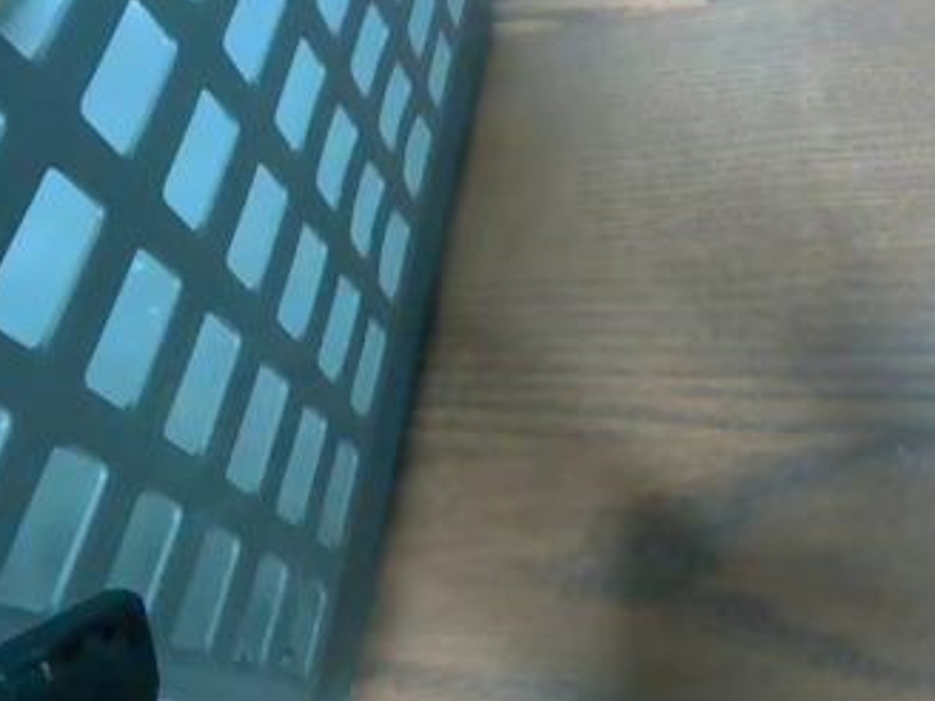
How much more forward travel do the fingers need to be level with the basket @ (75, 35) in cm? Approx. 7.0 cm
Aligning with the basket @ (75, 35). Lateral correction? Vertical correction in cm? 7.5 cm to the left, then 4.9 cm up
